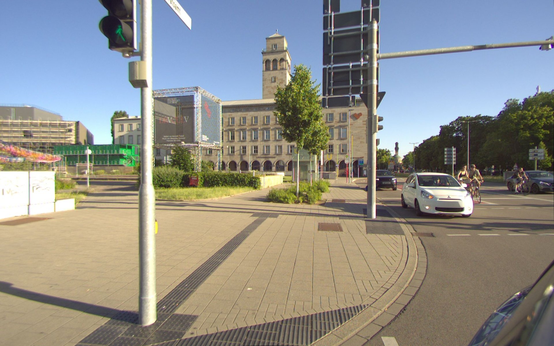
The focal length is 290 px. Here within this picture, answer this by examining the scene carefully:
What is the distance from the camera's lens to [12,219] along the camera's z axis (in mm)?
8572

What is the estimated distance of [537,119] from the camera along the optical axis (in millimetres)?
61679

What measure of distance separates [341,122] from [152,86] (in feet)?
255

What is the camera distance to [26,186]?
9377mm

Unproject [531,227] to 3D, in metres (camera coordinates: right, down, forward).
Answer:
(6.65, 1.44, 7.39)

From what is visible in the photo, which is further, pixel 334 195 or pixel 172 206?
pixel 334 195

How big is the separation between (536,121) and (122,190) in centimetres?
8346

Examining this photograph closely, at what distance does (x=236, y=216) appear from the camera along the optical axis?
30.0 feet

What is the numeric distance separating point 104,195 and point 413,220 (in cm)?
1682

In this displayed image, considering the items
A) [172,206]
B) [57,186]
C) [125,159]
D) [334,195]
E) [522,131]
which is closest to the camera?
[172,206]

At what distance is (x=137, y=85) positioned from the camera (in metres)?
2.83

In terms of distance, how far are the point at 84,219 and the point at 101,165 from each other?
82337 mm

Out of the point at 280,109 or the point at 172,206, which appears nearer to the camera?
the point at 172,206

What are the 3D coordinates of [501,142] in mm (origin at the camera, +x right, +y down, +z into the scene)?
(52751, -6007, 66062)

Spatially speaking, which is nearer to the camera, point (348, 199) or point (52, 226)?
point (52, 226)

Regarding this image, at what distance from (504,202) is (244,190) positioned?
13.3m

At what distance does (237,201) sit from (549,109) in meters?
79.6

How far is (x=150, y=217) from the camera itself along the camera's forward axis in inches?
349

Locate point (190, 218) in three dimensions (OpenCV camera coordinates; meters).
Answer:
(-2.54, 1.42, 8.74)

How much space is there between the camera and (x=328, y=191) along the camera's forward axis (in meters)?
19.9

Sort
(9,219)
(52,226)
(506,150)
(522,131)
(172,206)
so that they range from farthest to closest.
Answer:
(506,150), (522,131), (172,206), (9,219), (52,226)

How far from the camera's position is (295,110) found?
13.6 meters

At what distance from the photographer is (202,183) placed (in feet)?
70.9
